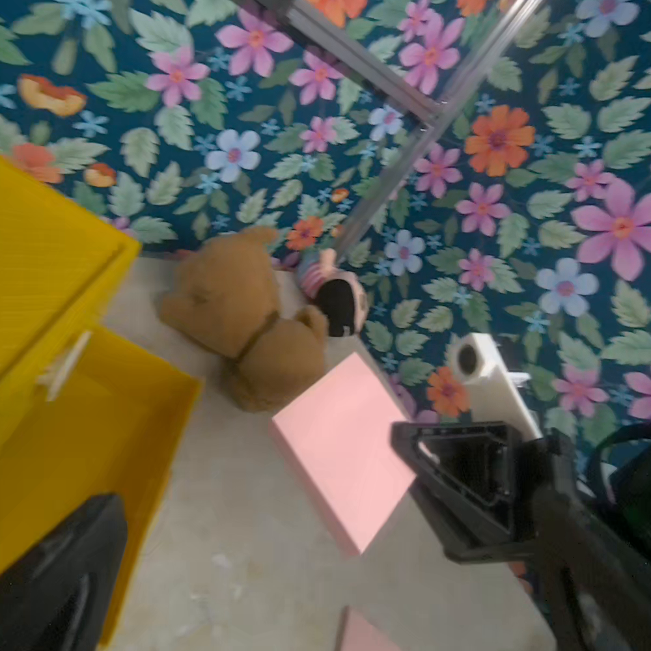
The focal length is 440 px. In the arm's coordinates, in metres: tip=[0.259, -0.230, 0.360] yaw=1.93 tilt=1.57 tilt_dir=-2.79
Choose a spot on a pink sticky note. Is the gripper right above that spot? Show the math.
Pink sticky note: at (332, 429)
Going straight down, the gripper lands: below the picture
Offset right in the picture ≈ 0.054 m
Offset up in the picture ≈ 0.114 m
Picture right, in the arm's axes = (cos(yaw), sin(yaw)) = (cos(1.93), sin(1.93)) = (-0.352, 0.936)
Picture up, in the arm's axes = (-sin(yaw), cos(yaw)) = (-0.936, -0.352)
Move = offset right * picture right + offset up * picture up = 0.054 * (-0.352, 0.936) + 0.114 * (-0.936, -0.352) = (-0.126, 0.010) m
Goal = tip + move = (0.259, -0.230) + (-0.126, 0.010) = (0.133, -0.220) m
Length of the move = sqrt((-0.126)^2 + 0.010^2) = 0.126 m
Lined up (within 0.02 m)? 0.126 >= 0.02, so no
